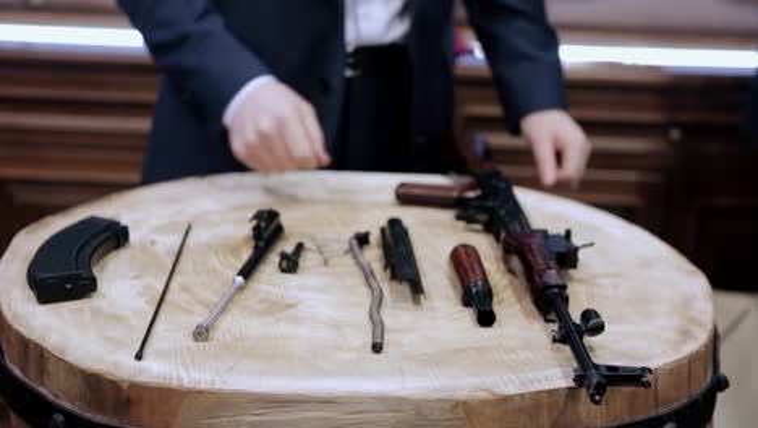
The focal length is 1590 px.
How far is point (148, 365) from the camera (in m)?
2.242
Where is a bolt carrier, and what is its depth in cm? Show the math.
Position in the image: (259, 250)
Edges: (198, 341), (277, 213)
Apparent span = √((277 - 198)² + (341 - 213)²) = 150 px
True span ≈ 25.5 cm
Distance from the camera = focal length · true span / apparent span = 1590 · 25.5 / 150 = 270.3 cm
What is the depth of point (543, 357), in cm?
229.5
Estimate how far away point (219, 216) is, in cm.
282.2
